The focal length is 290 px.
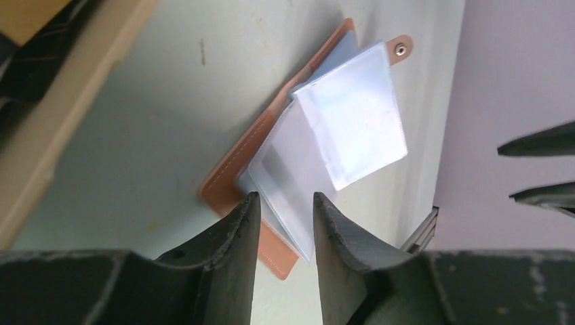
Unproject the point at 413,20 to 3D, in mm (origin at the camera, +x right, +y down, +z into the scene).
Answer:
(146, -168, 339)

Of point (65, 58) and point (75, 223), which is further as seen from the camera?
point (75, 223)

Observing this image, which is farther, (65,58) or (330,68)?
(330,68)

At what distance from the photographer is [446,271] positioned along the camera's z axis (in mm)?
32

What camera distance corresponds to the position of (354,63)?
16.7 cm

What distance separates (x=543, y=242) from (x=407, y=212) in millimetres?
377

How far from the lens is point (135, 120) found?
0.346 feet

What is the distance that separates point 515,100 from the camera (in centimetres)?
59.9

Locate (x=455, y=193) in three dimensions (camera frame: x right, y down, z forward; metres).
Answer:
(0.401, 0.071, 0.695)

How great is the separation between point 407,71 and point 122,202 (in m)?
0.34

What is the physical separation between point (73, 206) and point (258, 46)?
0.349 ft

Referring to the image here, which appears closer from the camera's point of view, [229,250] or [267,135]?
[229,250]

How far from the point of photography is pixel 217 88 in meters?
0.13

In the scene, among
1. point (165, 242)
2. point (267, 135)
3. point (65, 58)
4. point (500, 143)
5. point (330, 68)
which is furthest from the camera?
point (500, 143)

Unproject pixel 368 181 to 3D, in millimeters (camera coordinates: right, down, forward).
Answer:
(83, 19, 305)

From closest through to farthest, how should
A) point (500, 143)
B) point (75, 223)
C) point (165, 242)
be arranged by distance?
point (75, 223)
point (165, 242)
point (500, 143)

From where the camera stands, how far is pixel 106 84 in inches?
3.77

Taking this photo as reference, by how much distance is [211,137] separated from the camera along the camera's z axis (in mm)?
134

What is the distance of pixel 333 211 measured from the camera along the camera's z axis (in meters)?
0.11

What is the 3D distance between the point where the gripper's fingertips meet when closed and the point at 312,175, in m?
0.04

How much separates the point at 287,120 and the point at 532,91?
0.66 metres

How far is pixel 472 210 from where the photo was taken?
2.229ft

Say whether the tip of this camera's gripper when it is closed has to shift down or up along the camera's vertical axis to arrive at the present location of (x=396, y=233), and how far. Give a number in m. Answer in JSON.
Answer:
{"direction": "down", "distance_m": 0.087}

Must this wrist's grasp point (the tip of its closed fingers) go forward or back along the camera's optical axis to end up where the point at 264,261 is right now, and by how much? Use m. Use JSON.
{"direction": "forward", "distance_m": 0.030}

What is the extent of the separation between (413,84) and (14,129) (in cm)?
39.8

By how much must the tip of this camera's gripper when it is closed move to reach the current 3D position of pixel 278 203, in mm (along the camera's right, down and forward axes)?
(-4, 4, 11)

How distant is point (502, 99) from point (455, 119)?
9.4 centimetres
